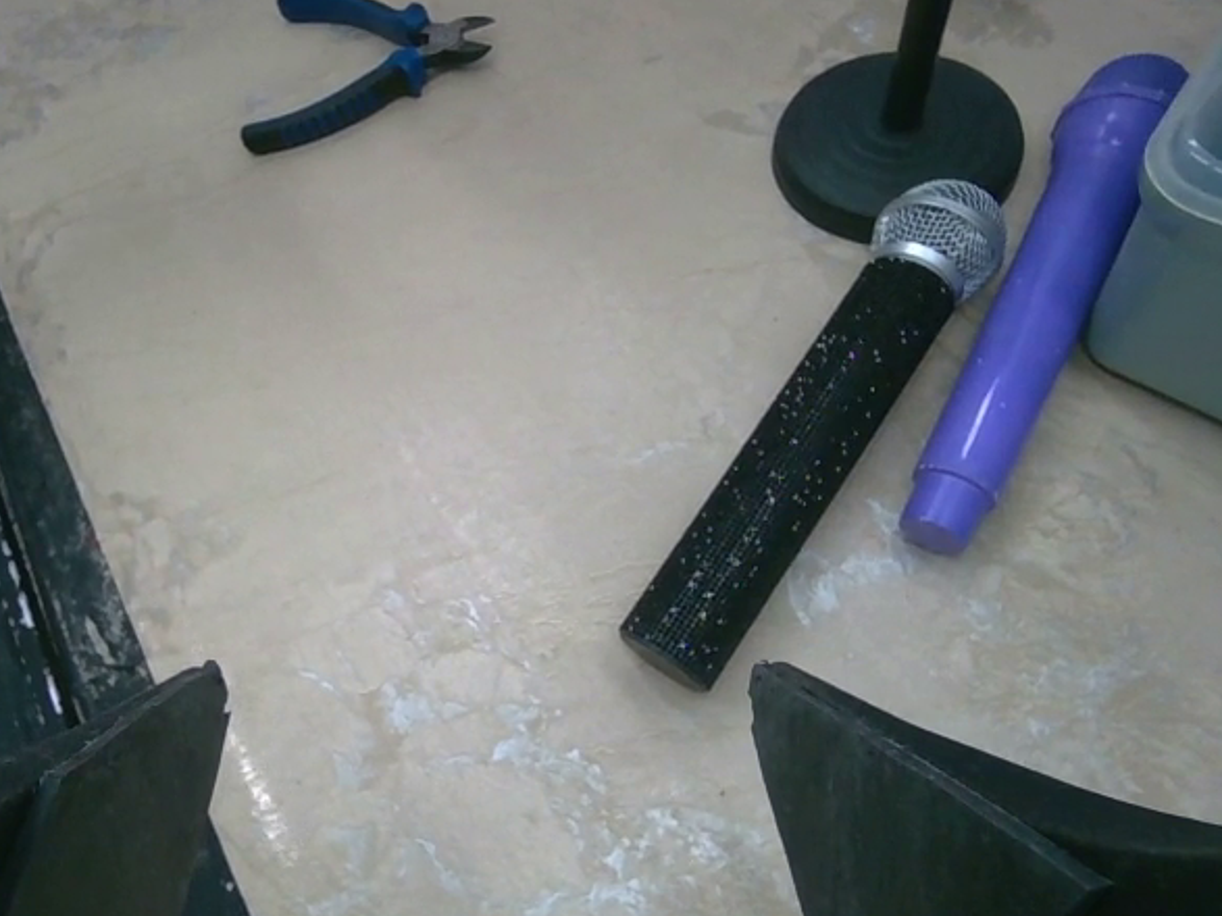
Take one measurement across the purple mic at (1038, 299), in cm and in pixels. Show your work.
Physical span ~ 3.3 cm
Opposite edges: (1003, 285), (1086, 319)
Span in the image = sqrt((1086 - 1003)**2 + (319 - 285)**2) = 90 px
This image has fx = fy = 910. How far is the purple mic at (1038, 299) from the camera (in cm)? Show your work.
Depth = focal length * physical span / span in the image = 910 * 3.3 / 90 = 33.4 cm
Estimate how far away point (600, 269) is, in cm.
43.3
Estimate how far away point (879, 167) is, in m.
0.406
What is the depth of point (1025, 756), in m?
0.308
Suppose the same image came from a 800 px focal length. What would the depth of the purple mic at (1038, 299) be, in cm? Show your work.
Depth = focal length * physical span / span in the image = 800 * 3.3 / 90 = 29.3 cm
